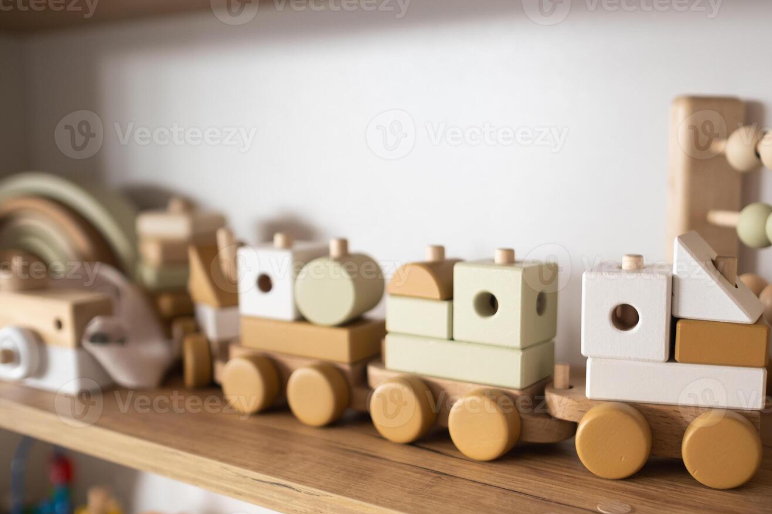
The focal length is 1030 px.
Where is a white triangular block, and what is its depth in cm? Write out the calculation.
Pixel: (708, 286)
Endpoints: (673, 240), (742, 322)
Apparent size = sqrt((742 - 673)^2 + (322 - 240)^2) = 107 px
Real size ≈ 4.6 cm
Depth = focal length * real size / apparent size = 1030 * 4.6 / 107 = 44.3 cm
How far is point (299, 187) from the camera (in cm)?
66.2
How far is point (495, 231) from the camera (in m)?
0.591
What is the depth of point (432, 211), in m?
0.611
